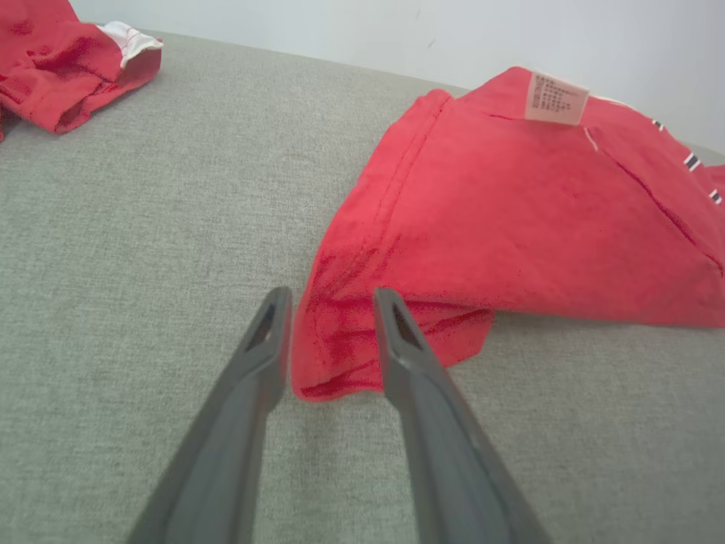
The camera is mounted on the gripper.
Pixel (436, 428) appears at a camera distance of 7 cm.
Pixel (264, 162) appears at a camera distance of 21 cm.
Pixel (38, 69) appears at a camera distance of 21 cm.
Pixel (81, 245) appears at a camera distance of 15 cm.
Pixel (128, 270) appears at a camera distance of 15 cm.
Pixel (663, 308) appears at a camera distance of 21 cm.
